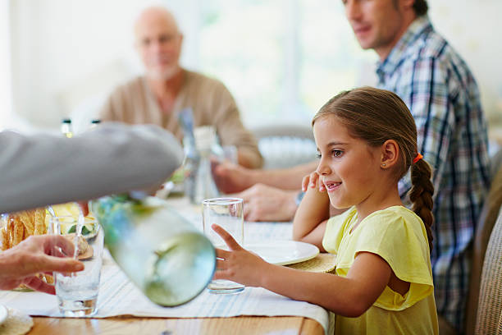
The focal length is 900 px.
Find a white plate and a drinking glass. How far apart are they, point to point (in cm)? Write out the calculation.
White plate: at (284, 251), depth ~ 151.6 cm
Drinking glass: at (82, 281), depth ~ 122.5 cm
Difference across the image ~ 28.7 cm
Depth difference = 151.6 - 122.5 = 29.1 cm
Distance = sqrt(difference across the image**2 + depth difference**2) = sqrt(28.7**2 + 29.1**2) = 40.9 cm
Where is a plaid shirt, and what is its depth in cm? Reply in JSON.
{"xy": [445, 151], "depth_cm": 195.3}
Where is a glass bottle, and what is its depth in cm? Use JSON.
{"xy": [156, 248], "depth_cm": 106.4}
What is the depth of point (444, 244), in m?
2.092
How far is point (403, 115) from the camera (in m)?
1.470
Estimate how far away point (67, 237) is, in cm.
120.4
